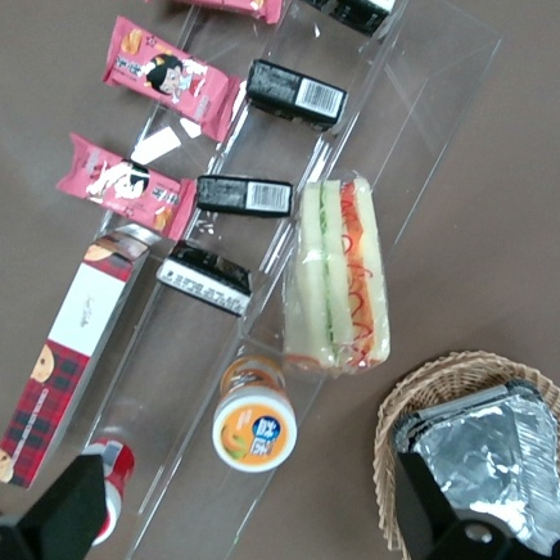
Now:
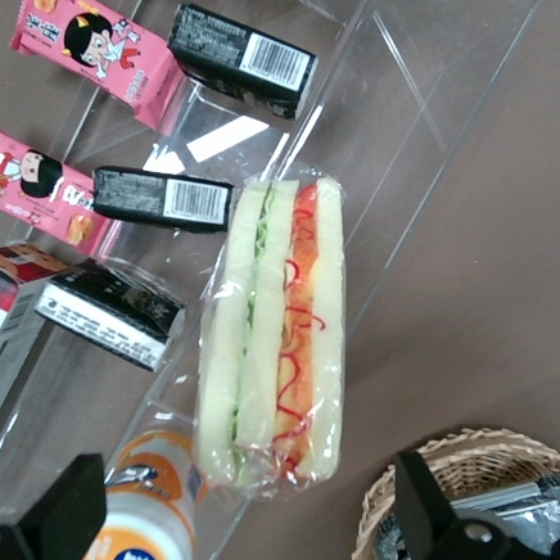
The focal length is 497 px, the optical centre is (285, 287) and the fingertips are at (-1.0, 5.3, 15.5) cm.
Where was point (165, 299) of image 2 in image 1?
[238, 266]
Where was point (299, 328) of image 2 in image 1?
[358, 277]
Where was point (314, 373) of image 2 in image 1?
[371, 302]
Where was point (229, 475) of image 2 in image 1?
[331, 360]
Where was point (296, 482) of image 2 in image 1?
[365, 365]
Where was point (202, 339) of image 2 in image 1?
[298, 287]
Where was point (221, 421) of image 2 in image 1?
[323, 331]
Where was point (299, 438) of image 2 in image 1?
[368, 338]
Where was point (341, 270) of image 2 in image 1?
[377, 239]
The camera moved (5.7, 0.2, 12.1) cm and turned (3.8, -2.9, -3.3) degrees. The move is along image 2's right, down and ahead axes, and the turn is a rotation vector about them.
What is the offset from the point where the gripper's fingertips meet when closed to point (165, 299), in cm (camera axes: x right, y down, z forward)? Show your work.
In image 1: (238, 266)
Lens distortion: small
Without the rotation = (238, 266) rotated by (-3.8, 2.9, 3.3) degrees = (264, 297)
Shift in x = 264 - 165 = 99 px
Pixels from centre = 264 - 285 = -21 px
Depth = (focal length · move right - pixels from centre · move ahead) / shift = (497 · 5.7 - (-21) · 12.1) / 99 = (2832.9 - (-254.1)) / 99 = 3087 / 99 = 31.2 cm
Right of the camera = (x - centre x) · depth / focal length = (165 - 285) · 31.2 / 497 = -7.5 cm
Down from the camera = (y - centre y) · depth / focal length = (299 - 287) · 31.2 / 497 = 0.8 cm
From the fingertips = (right, down, depth) - fingertips = (-7.5, 0.8, 31.2) - (-1.0, 5.3, 15.5) = (-6.5, -4.5, 15.7) cm
Is that point where the fingertips would close? no
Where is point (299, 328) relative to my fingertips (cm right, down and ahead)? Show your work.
In image 1: (358, 277)
Lens distortion: small
Without the rotation = (358, 277) rotated by (-3.8, 2.9, 3.3) degrees = (384, 315)
Shift in x = 384 - 299 = 85 px
Pixels from centre = 384 - 285 = 99 px
Depth = (focal length · move right - pixels from centre · move ahead) / shift = (497 · 5.7 - 99 · 12.1) / 85 = (2832.9 - 1197.9) / 85 = 1635 / 85 = 19.2 cm
Right of the camera = (x - centre x) · depth / focal length = (299 - 285) · 19.2 / 497 = 0.5 cm
Down from the camera = (y - centre y) · depth / focal length = (328 - 287) · 19.2 / 497 = 1.6 cm
From the fingertips = (right, down, depth) - fingertips = (0.5, 1.6, 19.2) - (-1.0, 5.3, 15.5) = (1.5, -3.7, 3.7) cm
Is that point where the fingertips would close? no
